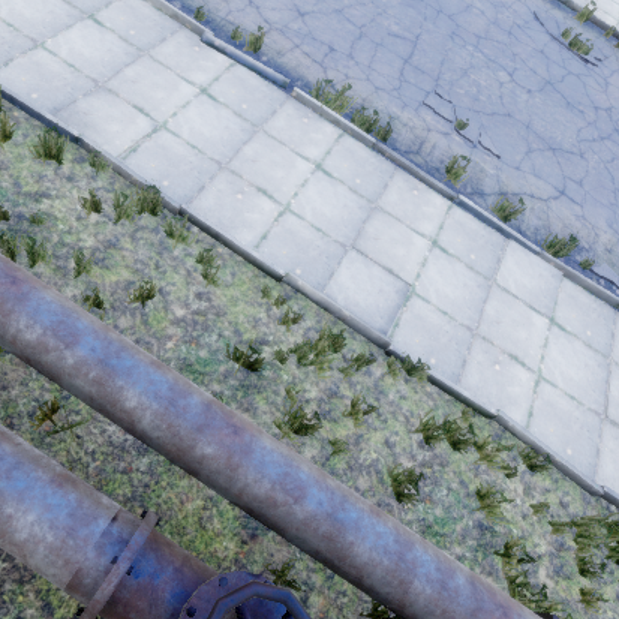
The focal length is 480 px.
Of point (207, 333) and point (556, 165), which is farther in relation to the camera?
point (556, 165)

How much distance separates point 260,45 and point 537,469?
7.19 metres

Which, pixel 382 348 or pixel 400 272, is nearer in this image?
pixel 382 348

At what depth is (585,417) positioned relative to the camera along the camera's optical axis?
6675 mm

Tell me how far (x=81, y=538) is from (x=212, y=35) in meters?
7.13

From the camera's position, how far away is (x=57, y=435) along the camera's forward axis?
414 centimetres

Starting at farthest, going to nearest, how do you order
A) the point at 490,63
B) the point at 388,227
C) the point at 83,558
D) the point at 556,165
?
the point at 490,63, the point at 556,165, the point at 388,227, the point at 83,558

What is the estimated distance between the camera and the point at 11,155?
205 inches

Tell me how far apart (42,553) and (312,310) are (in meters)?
3.77

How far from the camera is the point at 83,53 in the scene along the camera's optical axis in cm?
632

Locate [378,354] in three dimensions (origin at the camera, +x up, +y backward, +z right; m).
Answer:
(-0.54, -5.89, 0.79)

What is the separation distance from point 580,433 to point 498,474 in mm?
1506

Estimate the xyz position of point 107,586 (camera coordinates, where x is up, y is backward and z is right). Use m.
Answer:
(-1.64, -2.71, -1.21)

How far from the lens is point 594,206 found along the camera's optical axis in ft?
29.8

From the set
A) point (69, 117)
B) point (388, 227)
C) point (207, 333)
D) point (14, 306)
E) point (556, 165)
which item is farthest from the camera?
point (556, 165)

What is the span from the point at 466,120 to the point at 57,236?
6851mm

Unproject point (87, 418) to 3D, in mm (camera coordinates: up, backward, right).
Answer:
(-1032, -4298, -2103)

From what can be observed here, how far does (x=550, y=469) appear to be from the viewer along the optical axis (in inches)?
239

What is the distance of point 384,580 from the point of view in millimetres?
3505

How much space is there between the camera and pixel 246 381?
508cm

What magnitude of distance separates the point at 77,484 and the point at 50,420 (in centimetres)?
136

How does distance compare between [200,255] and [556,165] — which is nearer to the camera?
[200,255]

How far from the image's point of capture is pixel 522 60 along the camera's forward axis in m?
10.7
